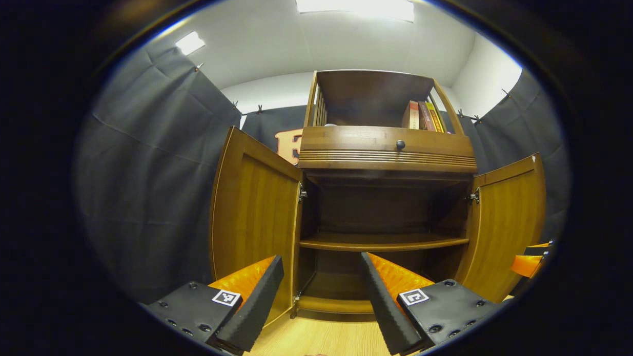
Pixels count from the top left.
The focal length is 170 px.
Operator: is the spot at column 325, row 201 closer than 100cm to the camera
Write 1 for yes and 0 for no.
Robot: 1
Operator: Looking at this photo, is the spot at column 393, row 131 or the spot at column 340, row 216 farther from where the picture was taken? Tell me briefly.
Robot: The spot at column 340, row 216 is deeper.
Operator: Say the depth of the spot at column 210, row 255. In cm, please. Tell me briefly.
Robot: The depth is 15.2cm.
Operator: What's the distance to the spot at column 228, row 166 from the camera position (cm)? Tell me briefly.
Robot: 19.4cm from the camera.
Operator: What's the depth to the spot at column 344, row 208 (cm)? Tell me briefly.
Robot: Somewhere near 71.8cm.
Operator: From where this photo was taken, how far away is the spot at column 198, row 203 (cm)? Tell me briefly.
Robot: About 73.6cm from the camera.
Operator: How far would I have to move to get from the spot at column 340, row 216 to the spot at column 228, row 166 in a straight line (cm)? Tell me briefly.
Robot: 60.7cm
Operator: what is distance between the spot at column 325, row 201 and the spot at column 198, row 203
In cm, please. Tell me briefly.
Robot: Straight line: 70.7cm.
